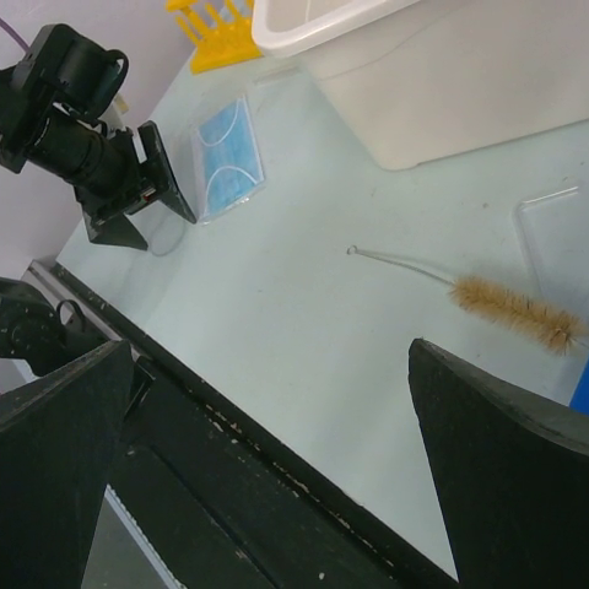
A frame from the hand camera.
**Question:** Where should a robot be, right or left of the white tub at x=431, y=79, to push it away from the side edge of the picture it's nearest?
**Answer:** right

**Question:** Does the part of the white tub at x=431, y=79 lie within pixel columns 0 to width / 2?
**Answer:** no

